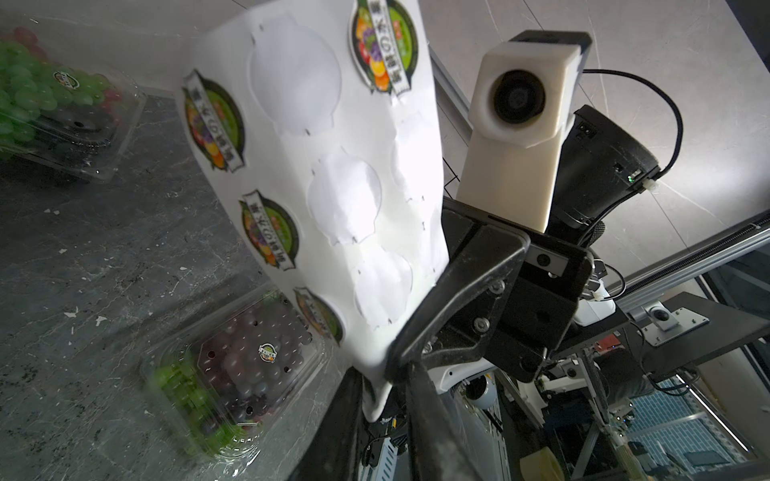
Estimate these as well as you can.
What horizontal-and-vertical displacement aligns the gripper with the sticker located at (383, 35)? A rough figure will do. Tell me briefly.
Shift it 0.00 m left and 0.10 m up.
